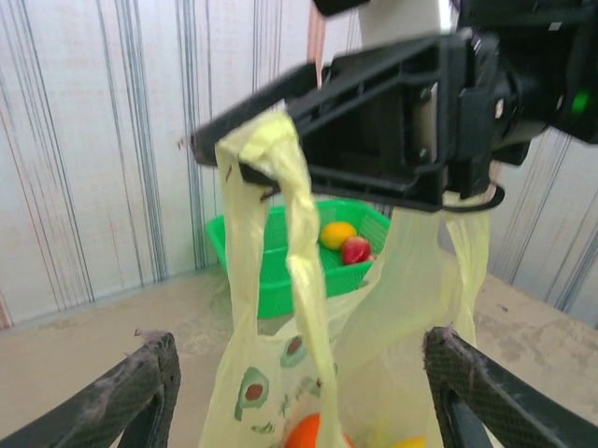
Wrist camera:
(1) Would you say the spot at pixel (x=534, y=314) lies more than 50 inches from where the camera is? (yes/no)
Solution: No
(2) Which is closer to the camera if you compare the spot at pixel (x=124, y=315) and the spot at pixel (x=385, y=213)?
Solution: The spot at pixel (x=124, y=315)
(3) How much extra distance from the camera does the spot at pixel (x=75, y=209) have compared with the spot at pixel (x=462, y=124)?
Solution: 17.7 inches
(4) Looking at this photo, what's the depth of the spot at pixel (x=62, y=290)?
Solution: 24.5 inches
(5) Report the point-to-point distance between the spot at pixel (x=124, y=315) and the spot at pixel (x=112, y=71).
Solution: 15.4 inches
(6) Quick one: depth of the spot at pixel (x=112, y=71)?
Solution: 21.4 inches
